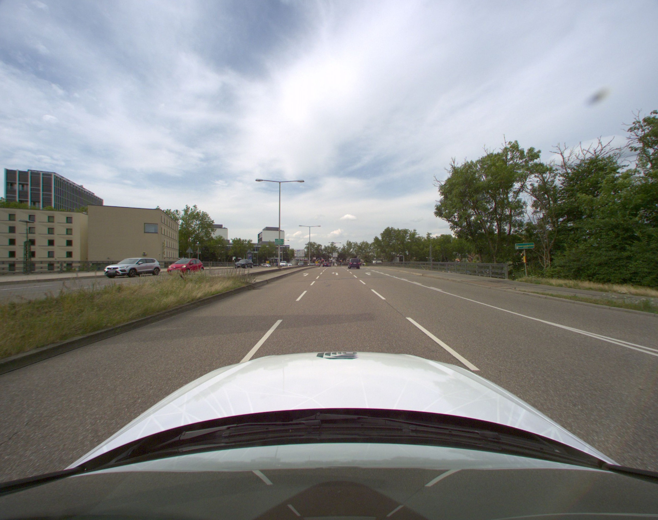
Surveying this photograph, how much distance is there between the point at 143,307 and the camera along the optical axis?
6377mm

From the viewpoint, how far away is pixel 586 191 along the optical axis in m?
15.1

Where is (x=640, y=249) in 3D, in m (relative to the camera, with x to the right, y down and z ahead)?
(14.07, -0.40, 11.29)

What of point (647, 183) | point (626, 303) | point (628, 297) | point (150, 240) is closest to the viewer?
point (626, 303)

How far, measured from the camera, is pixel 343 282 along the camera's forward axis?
1630cm

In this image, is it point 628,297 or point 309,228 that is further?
point 309,228

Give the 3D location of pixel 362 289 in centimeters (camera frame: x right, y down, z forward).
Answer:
(144, 154, 1229)

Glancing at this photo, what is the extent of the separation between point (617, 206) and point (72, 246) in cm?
9123

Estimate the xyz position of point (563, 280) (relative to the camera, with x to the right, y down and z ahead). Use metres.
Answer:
(13.11, 1.21, 14.02)

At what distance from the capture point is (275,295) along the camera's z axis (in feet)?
36.0

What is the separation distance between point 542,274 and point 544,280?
3.26 metres

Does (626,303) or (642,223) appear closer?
(626,303)

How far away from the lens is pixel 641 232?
11717 mm

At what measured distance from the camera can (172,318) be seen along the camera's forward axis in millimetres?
6948

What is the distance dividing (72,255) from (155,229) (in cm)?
2109

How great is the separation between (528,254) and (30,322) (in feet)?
80.9

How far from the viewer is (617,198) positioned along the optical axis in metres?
12.7

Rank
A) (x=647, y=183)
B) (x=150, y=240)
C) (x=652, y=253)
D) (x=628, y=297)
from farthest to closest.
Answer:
(x=150, y=240) → (x=647, y=183) → (x=652, y=253) → (x=628, y=297)

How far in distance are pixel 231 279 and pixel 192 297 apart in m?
5.34

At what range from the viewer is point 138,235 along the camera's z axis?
2202 inches

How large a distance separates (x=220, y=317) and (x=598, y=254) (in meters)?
18.1

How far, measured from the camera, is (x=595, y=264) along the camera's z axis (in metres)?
13.0

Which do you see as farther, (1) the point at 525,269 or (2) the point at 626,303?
(1) the point at 525,269
